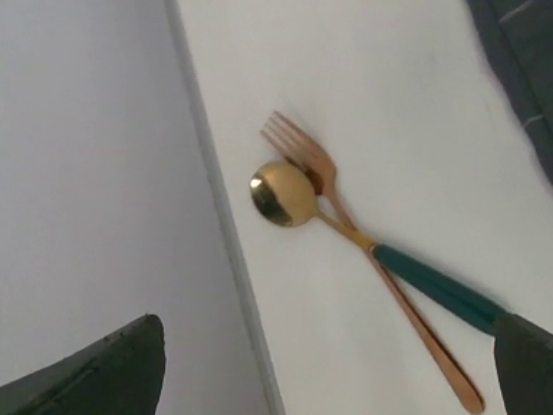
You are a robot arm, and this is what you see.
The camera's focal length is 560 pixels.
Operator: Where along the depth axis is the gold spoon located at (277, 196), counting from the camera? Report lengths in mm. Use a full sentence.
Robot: Seen from the camera, the gold spoon located at (277, 196) lies at a depth of 345mm.
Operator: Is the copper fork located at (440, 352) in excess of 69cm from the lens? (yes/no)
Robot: no
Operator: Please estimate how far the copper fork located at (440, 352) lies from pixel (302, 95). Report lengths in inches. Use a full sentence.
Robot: The estimated distance from pixel (302, 95) to the copper fork located at (440, 352) is 7.2in.
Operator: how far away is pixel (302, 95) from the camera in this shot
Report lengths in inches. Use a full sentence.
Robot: The camera is separated from pixel (302, 95) by 14.4in.
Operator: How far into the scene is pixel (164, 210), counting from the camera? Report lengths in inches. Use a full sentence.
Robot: From the lens, pixel (164, 210) is about 18.0in away.
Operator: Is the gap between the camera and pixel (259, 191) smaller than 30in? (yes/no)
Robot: yes
